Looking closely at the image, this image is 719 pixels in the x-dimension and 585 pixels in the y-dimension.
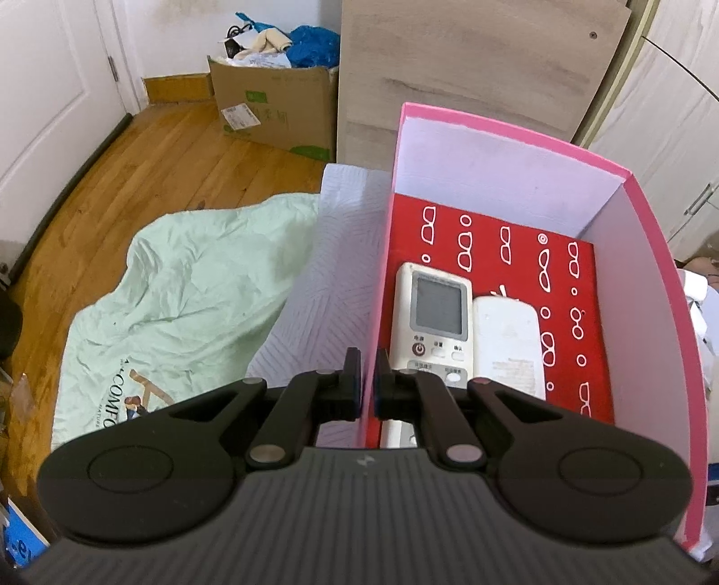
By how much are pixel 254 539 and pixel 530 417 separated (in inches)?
2.74

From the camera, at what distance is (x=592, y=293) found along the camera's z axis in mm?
251

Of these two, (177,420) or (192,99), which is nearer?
(177,420)

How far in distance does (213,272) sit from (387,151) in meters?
0.432

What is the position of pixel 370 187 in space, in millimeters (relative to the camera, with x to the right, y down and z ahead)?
(8, -89, 315)

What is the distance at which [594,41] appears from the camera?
334 millimetres

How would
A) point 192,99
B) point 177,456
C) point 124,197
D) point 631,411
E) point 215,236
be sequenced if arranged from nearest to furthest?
point 177,456 < point 631,411 < point 215,236 < point 124,197 < point 192,99

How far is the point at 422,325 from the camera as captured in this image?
0.647 feet

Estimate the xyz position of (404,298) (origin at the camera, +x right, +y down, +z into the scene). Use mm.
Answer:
(26, 10, 202)

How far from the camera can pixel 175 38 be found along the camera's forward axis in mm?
784

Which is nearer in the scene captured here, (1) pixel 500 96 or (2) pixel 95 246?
(1) pixel 500 96

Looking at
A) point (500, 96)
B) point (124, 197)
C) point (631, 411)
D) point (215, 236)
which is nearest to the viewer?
point (631, 411)

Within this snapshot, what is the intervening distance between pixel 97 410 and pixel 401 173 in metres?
0.658

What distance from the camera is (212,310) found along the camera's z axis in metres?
0.583

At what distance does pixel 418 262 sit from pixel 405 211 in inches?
1.69

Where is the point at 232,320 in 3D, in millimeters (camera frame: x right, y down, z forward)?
(-237, 71, 582)

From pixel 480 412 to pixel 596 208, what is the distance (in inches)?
10.78

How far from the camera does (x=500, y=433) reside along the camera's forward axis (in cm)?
6.8

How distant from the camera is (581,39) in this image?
34.2cm

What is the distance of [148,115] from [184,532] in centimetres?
137.4

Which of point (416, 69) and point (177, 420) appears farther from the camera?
point (416, 69)

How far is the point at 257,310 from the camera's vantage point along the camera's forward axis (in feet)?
1.960

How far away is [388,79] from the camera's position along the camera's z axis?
1.714 feet
